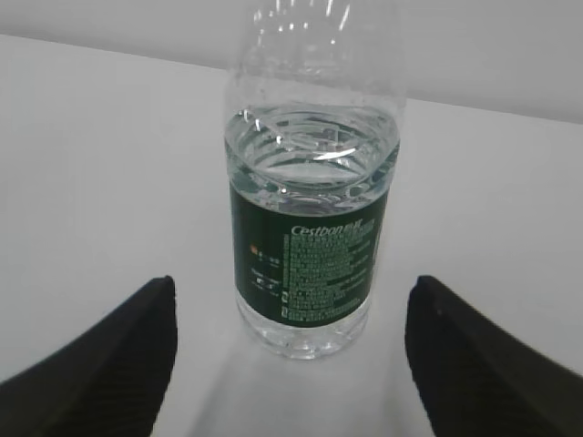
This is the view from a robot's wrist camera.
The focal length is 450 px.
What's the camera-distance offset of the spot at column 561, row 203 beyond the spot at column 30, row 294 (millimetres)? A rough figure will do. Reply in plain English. Depth difference is 69mm.
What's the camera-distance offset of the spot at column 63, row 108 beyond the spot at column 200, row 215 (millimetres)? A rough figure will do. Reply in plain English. Depth difference is 107mm.
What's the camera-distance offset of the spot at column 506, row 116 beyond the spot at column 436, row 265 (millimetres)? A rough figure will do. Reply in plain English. Depth difference is 141mm.
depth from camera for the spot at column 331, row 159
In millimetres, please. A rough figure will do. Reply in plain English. 136mm, roughly.
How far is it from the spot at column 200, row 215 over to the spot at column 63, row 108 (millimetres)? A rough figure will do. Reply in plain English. I get 192mm.
